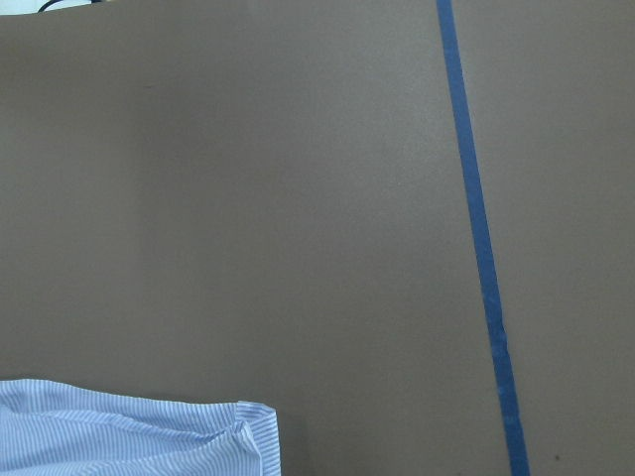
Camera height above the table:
28.7 cm
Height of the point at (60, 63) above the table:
0.0 cm
